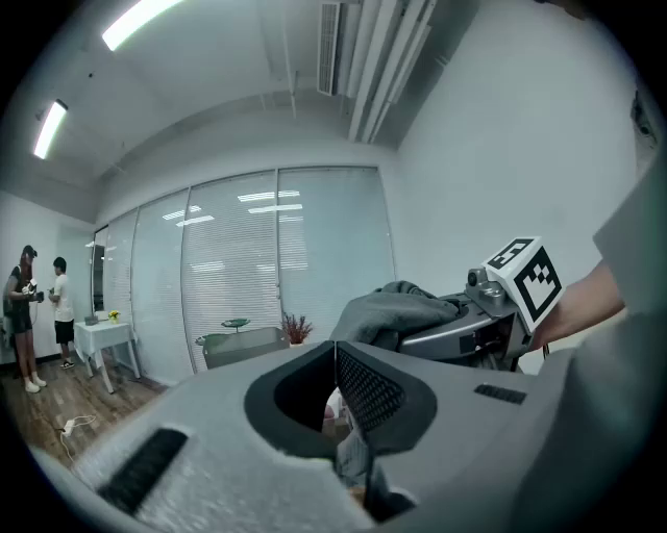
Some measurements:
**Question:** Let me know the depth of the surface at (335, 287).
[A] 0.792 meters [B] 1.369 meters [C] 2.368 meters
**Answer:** B

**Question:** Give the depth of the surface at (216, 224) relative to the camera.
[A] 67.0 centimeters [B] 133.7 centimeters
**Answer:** B

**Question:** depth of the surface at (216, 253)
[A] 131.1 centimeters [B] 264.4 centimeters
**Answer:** A

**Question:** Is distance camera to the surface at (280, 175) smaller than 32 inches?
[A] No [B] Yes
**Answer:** A

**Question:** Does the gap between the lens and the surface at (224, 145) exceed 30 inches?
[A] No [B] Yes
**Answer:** B

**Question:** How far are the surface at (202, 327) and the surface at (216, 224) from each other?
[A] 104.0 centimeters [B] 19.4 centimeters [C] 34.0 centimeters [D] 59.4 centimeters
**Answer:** A

